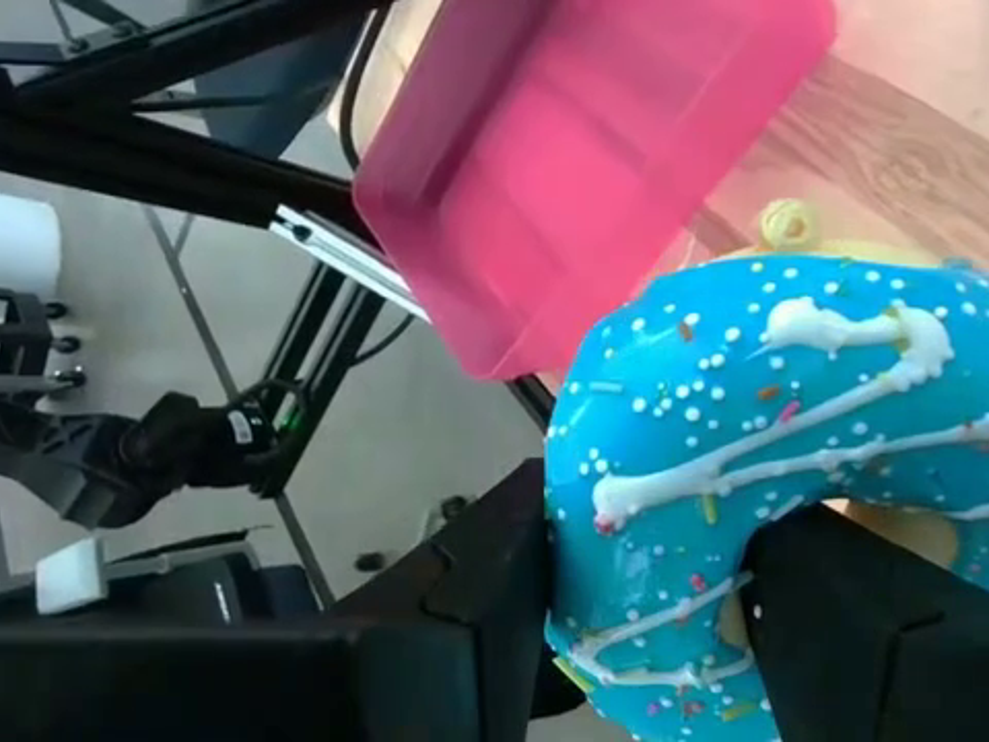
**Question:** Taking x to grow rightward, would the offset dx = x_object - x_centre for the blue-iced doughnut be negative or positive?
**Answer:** positive

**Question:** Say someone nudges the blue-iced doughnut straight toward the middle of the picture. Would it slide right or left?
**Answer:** left

